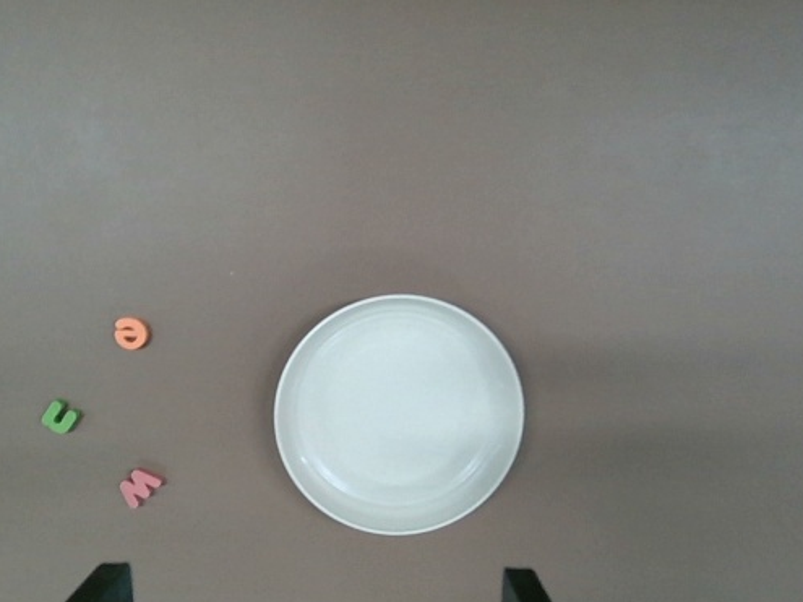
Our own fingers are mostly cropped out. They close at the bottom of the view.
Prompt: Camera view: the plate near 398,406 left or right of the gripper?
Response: right

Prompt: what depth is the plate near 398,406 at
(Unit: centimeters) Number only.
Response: 51.7

